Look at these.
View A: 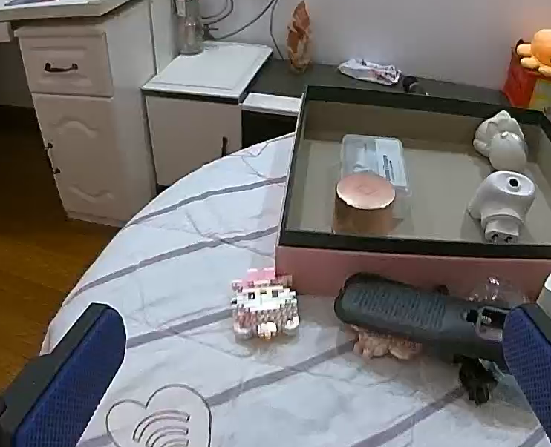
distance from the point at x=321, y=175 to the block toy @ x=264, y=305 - 181 millimeters
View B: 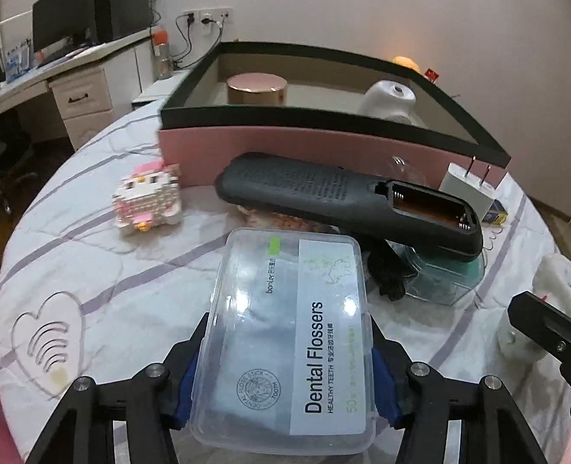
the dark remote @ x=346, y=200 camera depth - 122 millimeters
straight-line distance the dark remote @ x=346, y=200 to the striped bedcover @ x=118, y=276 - 126 millimeters
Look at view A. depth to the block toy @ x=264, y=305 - 294 millimeters
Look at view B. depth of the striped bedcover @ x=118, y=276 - 122 millimeters
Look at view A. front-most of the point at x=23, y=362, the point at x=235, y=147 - the point at x=23, y=362
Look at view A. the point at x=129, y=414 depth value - 251 millimeters
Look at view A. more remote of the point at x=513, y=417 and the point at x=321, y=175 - the point at x=321, y=175
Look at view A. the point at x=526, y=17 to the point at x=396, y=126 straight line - 1107 millimeters
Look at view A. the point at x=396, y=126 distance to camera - 481 millimeters
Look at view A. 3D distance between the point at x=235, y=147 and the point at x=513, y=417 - 1140 millimeters
